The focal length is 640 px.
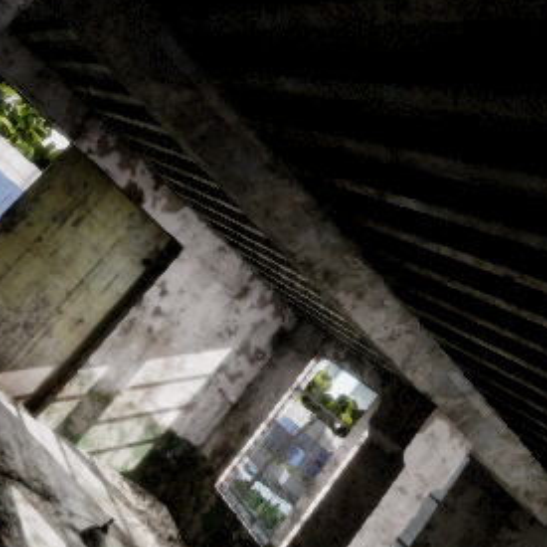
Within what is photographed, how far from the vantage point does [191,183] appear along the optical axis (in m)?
9.60

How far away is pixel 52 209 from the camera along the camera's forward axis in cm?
1041

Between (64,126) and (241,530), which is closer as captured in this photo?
(64,126)

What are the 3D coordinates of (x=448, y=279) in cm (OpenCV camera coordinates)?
(131, 0, 501)

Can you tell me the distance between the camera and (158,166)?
423 inches

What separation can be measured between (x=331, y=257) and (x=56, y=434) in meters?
7.93

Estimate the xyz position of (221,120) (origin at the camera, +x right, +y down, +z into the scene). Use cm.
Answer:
(-38, -112, 444)

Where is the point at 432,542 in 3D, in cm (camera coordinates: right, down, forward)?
(211, 356, 957)

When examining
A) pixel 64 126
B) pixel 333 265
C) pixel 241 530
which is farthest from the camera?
pixel 241 530

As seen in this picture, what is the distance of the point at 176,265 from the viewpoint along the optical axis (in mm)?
11677

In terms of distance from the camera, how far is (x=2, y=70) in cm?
902

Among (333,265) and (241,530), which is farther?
(241,530)

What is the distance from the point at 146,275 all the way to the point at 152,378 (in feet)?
6.40

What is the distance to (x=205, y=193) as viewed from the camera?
921cm

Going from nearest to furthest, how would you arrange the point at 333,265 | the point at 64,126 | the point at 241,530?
the point at 333,265
the point at 64,126
the point at 241,530

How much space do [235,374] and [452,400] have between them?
6892 millimetres

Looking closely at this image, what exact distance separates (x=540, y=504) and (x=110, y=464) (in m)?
7.38

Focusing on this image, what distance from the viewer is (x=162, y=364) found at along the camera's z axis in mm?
12175

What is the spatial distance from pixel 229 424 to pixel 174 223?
14.0 feet

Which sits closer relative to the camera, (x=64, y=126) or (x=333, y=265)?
(x=333, y=265)

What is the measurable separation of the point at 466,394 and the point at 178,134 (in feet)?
13.6

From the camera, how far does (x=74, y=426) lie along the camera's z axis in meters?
11.6

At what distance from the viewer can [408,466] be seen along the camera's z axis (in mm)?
6635
